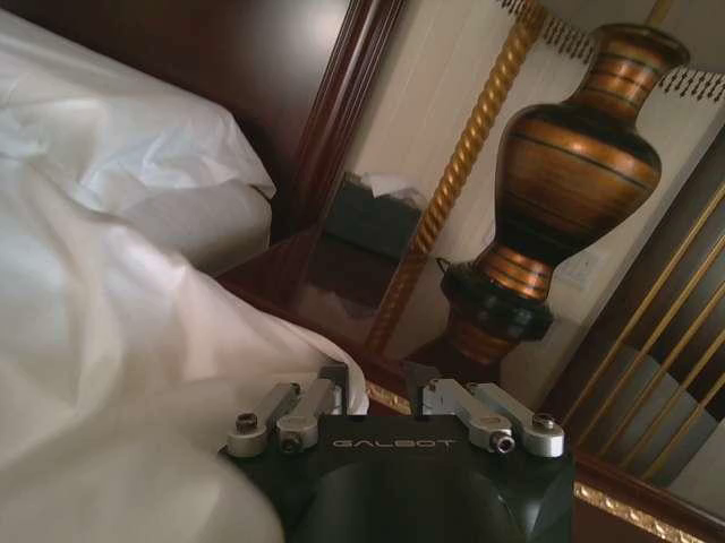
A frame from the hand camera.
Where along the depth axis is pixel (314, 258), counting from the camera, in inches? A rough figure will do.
21 inches.
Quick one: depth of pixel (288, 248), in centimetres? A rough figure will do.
54 centimetres.
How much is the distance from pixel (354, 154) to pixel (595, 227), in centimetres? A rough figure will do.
51 centimetres.
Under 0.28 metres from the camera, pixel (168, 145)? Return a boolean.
False
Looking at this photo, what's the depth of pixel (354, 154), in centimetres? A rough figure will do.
91 centimetres.
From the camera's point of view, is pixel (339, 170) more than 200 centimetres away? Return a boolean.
False
